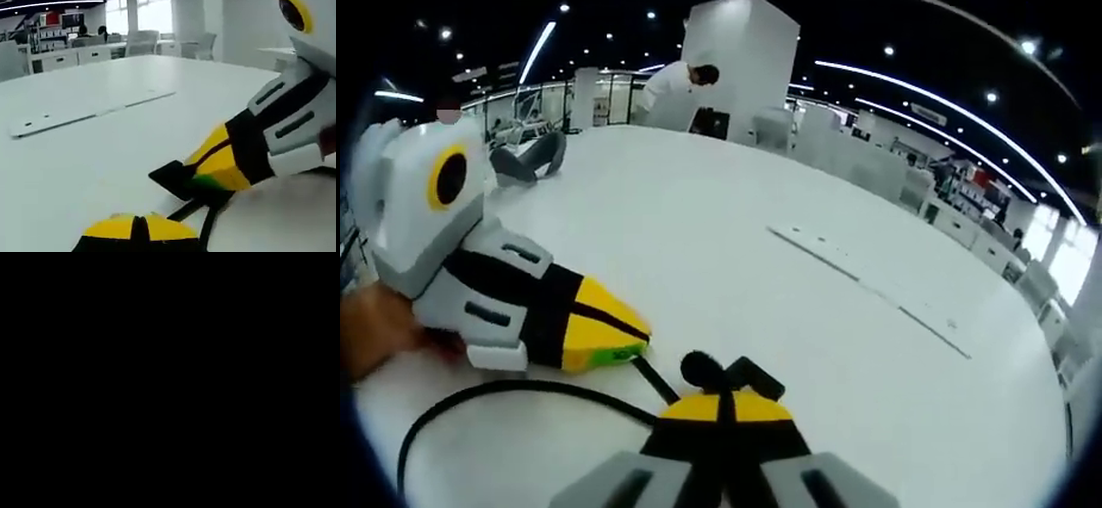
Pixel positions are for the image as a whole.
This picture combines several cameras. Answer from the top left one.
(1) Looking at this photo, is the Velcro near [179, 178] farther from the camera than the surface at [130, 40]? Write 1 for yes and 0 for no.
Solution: 0
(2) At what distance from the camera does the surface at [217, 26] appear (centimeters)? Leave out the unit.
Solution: 437.5
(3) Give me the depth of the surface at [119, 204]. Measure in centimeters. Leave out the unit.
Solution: 15.4
